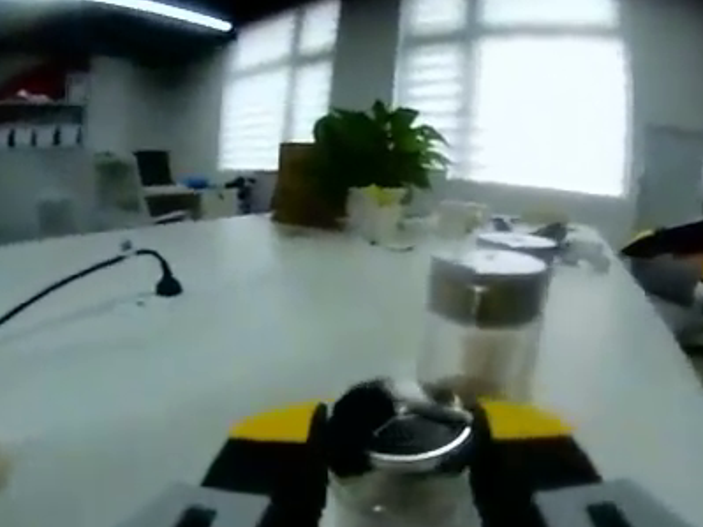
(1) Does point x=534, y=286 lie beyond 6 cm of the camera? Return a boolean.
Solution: true
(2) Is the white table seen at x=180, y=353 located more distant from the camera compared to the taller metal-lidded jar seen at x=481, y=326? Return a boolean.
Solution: true
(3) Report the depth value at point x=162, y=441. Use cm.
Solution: 18.9
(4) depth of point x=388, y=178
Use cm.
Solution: 97.9
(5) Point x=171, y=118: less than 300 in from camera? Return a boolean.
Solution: true
